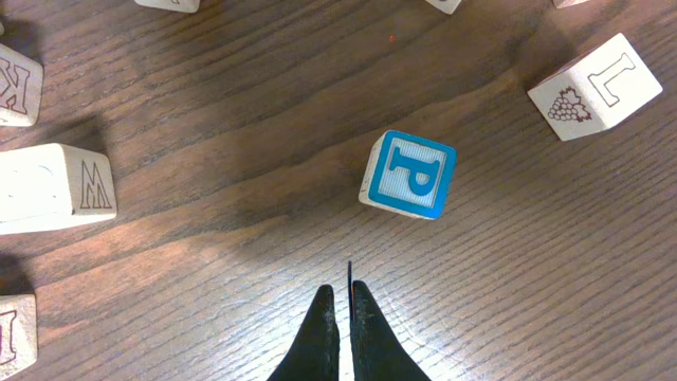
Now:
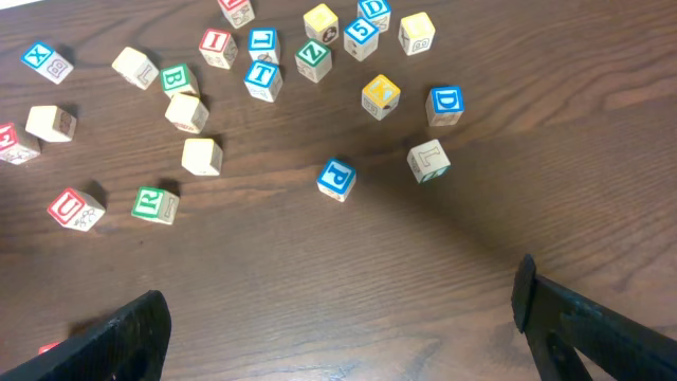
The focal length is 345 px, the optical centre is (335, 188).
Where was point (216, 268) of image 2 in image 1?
out of view
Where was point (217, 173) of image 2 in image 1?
[108, 212]
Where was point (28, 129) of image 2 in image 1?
out of view
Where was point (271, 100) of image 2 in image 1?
[188, 5]
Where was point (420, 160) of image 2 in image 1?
[595, 92]
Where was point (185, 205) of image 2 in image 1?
[56, 308]
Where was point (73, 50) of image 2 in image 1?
out of view
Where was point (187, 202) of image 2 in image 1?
[58, 299]
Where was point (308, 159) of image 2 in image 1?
[314, 134]
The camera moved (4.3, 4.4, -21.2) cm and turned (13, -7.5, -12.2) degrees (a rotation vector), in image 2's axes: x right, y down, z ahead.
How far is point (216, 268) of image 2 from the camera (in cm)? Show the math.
Same point in image 1: out of view, so can't triangulate
Depth by eye ≈ 34.8 cm
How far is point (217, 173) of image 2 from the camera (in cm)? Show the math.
Same point in image 1: (108, 212)
Lens distortion: small
Corrected for the turn = (108, 212) rotated by (-13, 7.5, 12.2) degrees = (155, 245)
Parallax in y = 245 - 173 = 72 px
Pixels from centre = 245 - 188 = 57 px
Depth = (focal length × move down - pixels from centre × move ahead) / parallax = (345 × 4.4 - 57 × (-21.2)) / 72 = (1518 - (-1208.4)) / 72 = 2726.4 / 72 = 37.9 cm
